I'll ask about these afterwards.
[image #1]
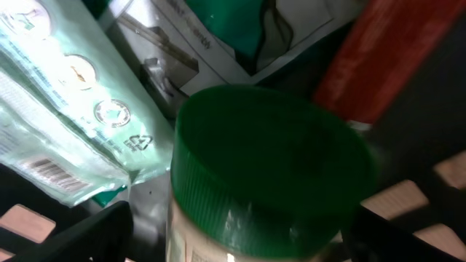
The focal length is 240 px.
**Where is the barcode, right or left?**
Left

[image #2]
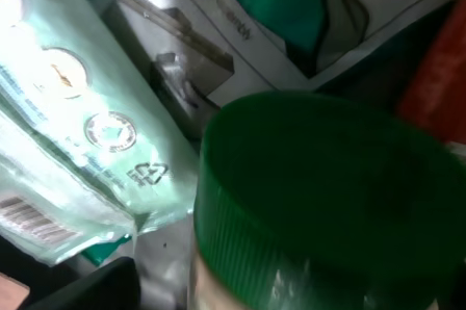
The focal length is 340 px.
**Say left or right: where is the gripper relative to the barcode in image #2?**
Right

